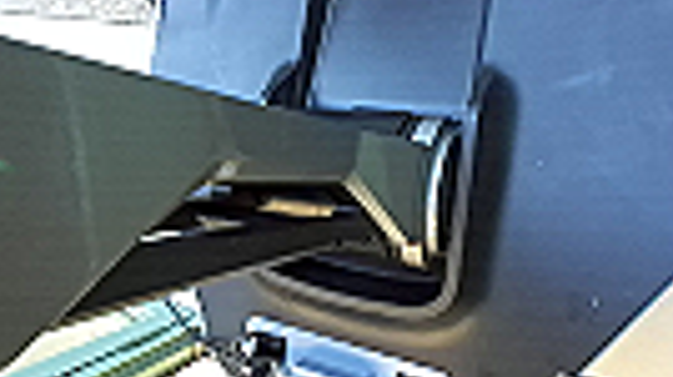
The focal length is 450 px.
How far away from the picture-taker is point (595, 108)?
362mm

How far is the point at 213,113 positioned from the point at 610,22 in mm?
348

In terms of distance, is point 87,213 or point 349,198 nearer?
point 87,213

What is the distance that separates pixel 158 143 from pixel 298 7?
1.332 ft

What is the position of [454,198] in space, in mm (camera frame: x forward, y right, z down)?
(373, 98, 8)

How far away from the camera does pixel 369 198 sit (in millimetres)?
288

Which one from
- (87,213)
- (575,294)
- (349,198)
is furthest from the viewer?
(575,294)

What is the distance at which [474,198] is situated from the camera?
1.281 ft

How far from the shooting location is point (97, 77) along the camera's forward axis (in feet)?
0.419

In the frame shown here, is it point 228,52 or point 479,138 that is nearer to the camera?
point 479,138

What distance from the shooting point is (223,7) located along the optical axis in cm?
54.7

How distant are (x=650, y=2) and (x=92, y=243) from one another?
0.419 m

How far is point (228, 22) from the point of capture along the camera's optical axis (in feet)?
1.789

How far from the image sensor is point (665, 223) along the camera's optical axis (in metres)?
0.341

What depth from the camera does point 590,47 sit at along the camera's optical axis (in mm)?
365

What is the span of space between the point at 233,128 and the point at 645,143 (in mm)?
331

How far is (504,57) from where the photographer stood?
38.9cm

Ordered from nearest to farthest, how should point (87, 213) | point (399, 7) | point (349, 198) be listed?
point (87, 213) < point (349, 198) < point (399, 7)

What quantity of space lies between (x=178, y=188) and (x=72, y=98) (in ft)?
0.143

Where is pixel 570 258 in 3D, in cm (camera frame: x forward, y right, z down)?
(36.5, 19.1, 5.8)

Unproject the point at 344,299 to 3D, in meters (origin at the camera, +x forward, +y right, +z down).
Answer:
(0.428, 0.007, 0.104)

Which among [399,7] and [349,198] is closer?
[349,198]

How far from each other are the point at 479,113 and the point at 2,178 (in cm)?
35.0
